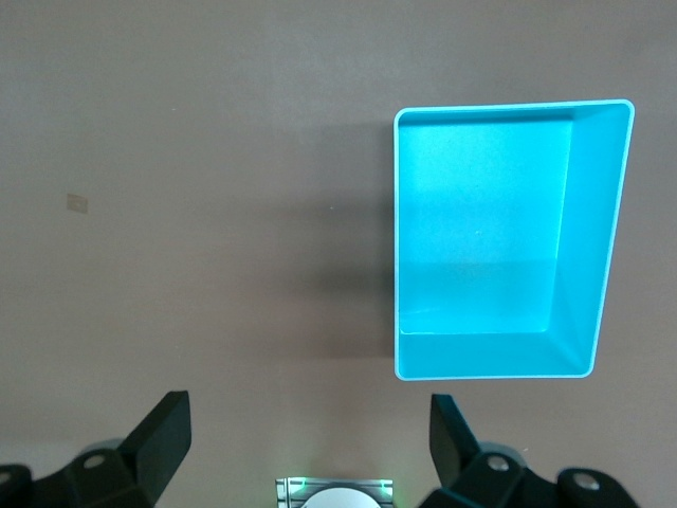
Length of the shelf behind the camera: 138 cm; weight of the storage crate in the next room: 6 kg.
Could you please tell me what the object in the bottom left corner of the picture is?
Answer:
A black gripper finger
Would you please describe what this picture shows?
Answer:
An empty, bright blue plastic bin sits on a plain greyish-brown surface, with two black gripper fingers and part of a white rounded object visible along the bottom edge.
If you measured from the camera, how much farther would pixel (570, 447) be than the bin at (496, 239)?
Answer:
9.2 cm
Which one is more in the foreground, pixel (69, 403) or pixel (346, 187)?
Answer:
pixel (346, 187)
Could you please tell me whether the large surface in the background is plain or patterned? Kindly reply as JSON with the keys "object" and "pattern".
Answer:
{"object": "background surface", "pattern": "plain"}
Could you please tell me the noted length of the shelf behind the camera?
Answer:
138 cm
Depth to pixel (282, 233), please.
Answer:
56.5 cm
